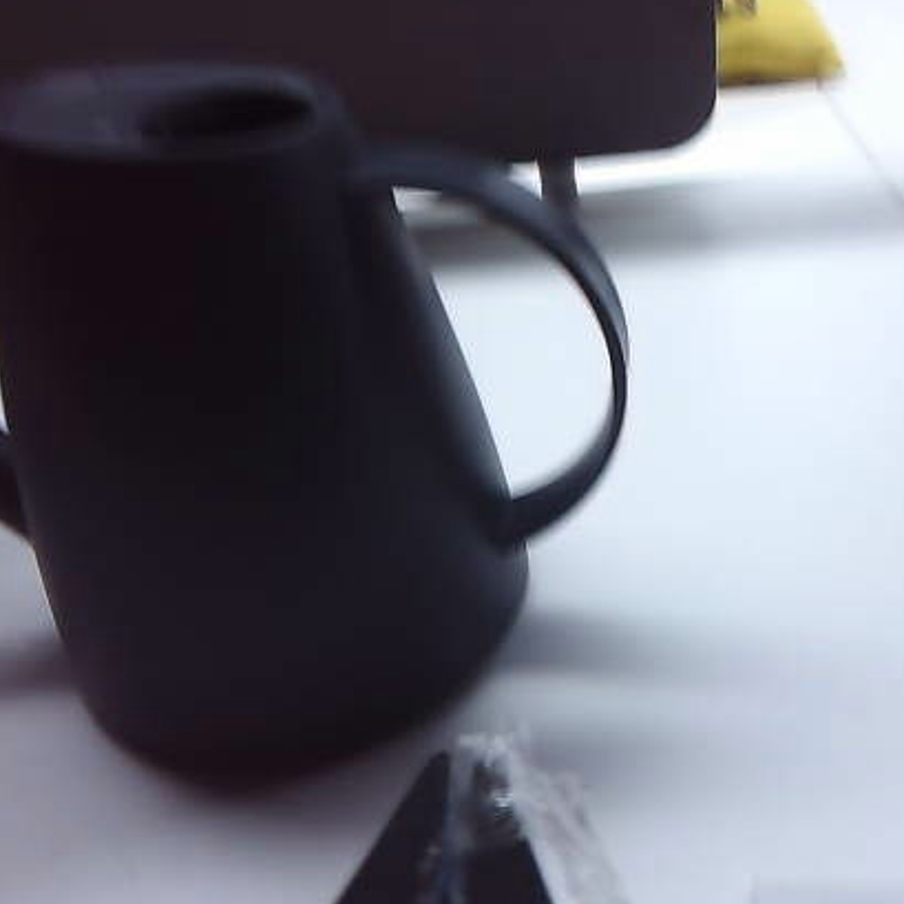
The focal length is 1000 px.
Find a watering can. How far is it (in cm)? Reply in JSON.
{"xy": [250, 423], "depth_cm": 24.6}
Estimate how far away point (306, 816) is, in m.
0.273
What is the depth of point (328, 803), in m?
0.276
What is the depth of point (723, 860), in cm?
25.0
